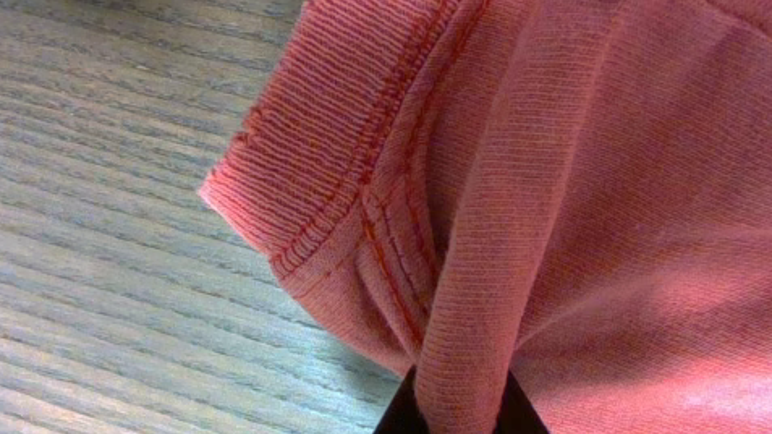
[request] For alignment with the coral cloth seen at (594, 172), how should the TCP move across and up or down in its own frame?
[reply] 0.9 in to the right and 1.6 in up
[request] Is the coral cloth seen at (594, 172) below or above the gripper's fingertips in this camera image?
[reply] above
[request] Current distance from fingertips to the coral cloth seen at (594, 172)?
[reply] 1.8 in
